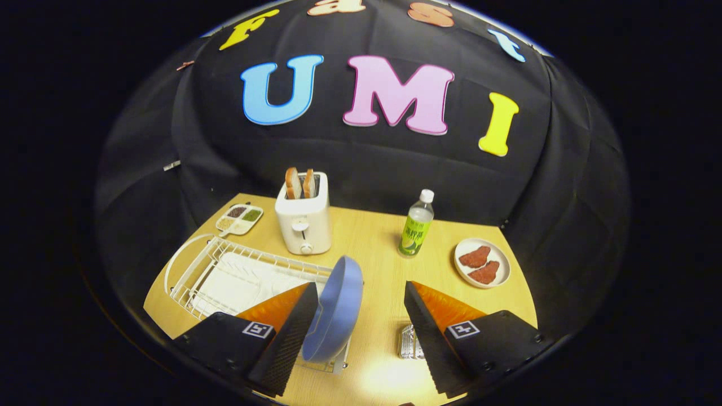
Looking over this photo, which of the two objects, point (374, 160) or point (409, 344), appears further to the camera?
point (374, 160)

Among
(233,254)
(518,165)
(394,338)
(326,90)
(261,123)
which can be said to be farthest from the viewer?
(518,165)

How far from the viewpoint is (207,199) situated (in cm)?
73.0

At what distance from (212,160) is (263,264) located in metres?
0.682

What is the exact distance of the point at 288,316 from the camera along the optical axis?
0.084 meters

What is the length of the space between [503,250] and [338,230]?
567 millimetres

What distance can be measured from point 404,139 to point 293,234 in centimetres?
46.9

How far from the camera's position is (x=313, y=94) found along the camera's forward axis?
0.467m

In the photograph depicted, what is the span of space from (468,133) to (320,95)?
0.524m

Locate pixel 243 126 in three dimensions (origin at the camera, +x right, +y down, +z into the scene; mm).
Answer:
(-480, -378, 532)

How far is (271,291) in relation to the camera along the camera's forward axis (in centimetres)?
33.2

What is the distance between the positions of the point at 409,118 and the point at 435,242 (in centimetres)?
45.7

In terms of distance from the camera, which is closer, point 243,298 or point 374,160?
point 243,298

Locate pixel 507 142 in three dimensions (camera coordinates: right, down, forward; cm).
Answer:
(57.4, -31.4, 53.0)

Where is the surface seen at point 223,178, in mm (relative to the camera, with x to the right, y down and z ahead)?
(-688, -178, 682)

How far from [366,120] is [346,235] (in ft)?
1.366

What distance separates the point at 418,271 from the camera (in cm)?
44.1

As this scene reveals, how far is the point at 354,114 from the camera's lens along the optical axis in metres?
0.510

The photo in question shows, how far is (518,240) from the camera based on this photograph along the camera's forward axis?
0.718 m

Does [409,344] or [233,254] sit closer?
[409,344]

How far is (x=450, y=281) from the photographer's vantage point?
40.9cm

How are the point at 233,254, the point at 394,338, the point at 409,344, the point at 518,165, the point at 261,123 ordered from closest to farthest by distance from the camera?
the point at 409,344, the point at 394,338, the point at 233,254, the point at 261,123, the point at 518,165

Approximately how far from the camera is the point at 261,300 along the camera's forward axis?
30.7cm
